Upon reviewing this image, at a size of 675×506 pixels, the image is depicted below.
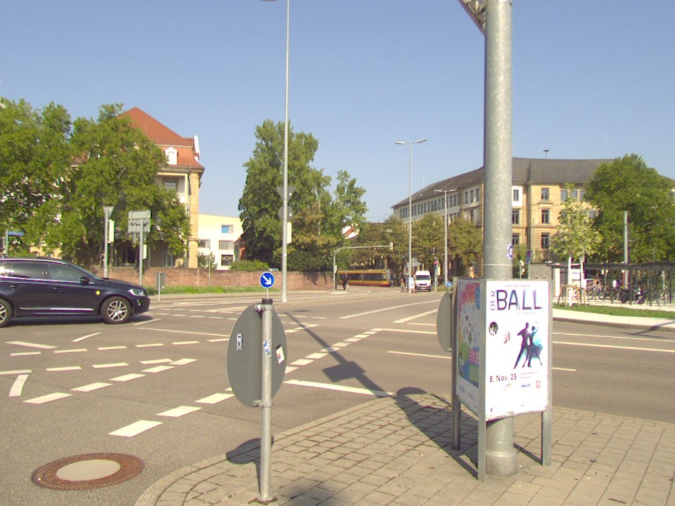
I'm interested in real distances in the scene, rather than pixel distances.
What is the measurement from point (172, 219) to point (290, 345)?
54.1 meters

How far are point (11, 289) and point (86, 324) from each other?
6.35ft

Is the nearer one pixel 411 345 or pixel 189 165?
pixel 411 345

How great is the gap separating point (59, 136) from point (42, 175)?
5737 millimetres

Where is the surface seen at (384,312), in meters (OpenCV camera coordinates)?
(1.67, 2.09, 21.80)

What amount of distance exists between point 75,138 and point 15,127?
565 centimetres

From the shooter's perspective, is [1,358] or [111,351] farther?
[111,351]

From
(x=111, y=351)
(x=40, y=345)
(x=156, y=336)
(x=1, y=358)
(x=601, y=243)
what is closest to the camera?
(x=1, y=358)

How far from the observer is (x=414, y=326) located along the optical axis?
51.1ft

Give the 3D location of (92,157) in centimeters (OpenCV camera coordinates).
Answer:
(-2863, -1077, 6744)

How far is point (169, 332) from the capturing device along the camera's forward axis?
1349 cm

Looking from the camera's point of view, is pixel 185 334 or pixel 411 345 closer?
pixel 411 345

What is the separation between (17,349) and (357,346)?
20.4 ft

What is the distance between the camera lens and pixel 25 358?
30.8 feet

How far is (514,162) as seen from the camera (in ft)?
13.3

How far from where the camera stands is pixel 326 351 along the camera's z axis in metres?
10.6

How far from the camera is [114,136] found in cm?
6295

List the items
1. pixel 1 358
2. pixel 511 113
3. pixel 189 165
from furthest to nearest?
pixel 189 165
pixel 1 358
pixel 511 113

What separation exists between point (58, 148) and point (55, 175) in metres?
3.02

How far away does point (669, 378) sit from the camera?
8452 millimetres

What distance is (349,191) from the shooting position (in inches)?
3110

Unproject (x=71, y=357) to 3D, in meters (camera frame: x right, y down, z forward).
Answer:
(-4.39, 1.68, 9.51)

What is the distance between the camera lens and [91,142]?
5861 centimetres
